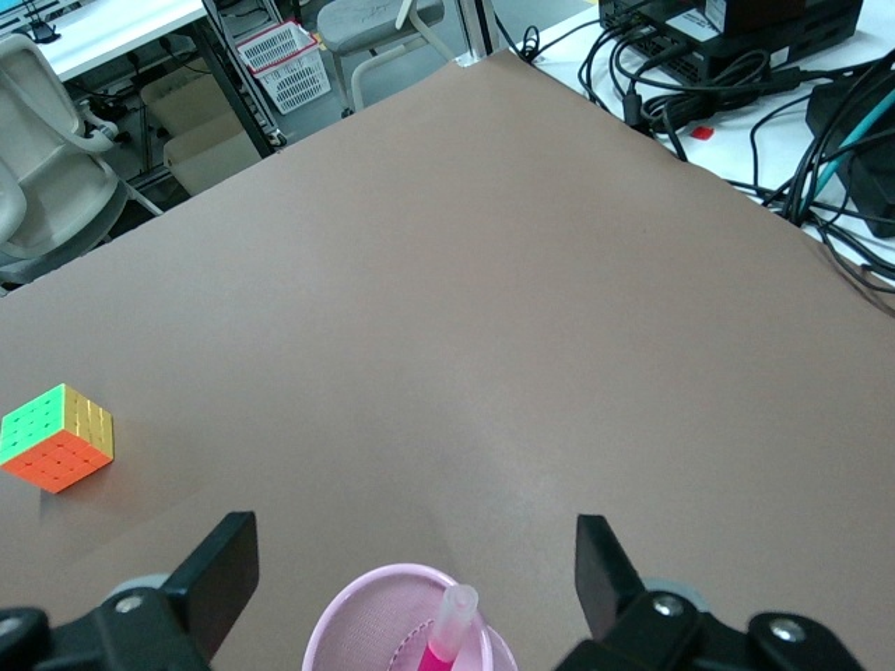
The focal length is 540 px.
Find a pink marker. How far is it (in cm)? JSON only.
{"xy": [457, 608], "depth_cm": 23.7}
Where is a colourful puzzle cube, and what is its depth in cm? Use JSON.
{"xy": [58, 436], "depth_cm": 45.3}
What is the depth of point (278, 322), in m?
0.550
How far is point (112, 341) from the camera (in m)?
0.605
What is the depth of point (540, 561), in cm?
34.3
